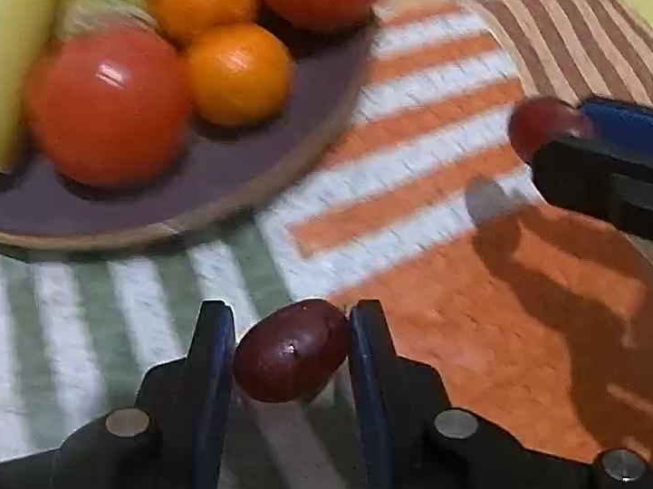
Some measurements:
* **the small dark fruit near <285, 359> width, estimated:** 1.9 cm
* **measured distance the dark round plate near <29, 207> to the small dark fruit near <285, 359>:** 9.1 cm
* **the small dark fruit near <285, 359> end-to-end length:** 2.7 cm
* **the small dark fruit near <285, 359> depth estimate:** 10.8 cm
